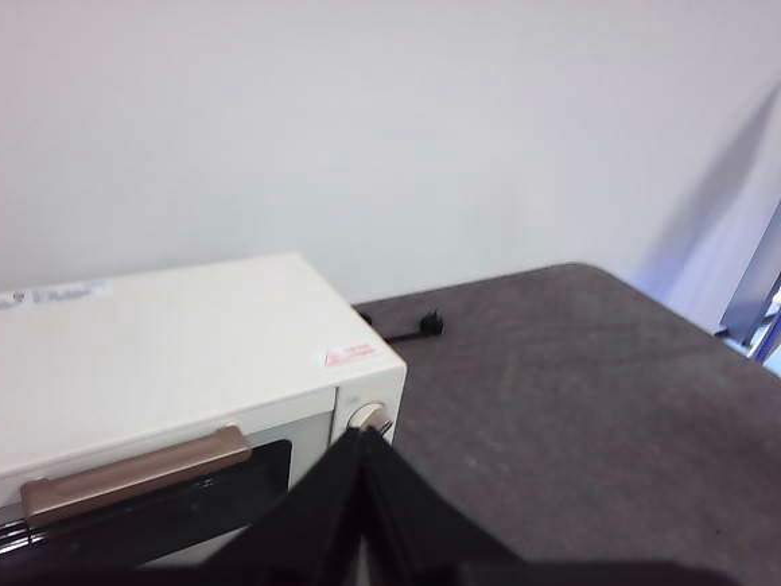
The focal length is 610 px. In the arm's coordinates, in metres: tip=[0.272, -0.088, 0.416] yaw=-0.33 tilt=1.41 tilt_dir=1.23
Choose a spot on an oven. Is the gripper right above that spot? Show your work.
Oven: pixel (148, 371)
Going straight down, the gripper lands: below the picture
Error right in the picture ≈ -0.137 m
Error up in the picture ≈ 0.274 m
Picture right, in the arm's axes = (cos(yaw), sin(yaw)) = (cos(-0.33), sin(-0.33)) = (0.946, -0.324)
Picture up, in the arm's axes = (-sin(yaw), cos(yaw)) = (0.324, 0.946)
Move = error right × picture right + error up × picture up = -0.137 × (0.946, -0.324) + 0.274 × (0.324, 0.946) = (-0.041, 0.304) m
New position = tip + move = (0.272, -0.088) + (-0.041, 0.304) = (0.231, 0.216) m
Distance to move = √((-0.041)² + 0.304²) = 0.307 m
Lined up (within 0.02 m)? 0.307 ≥ 0.02, so no
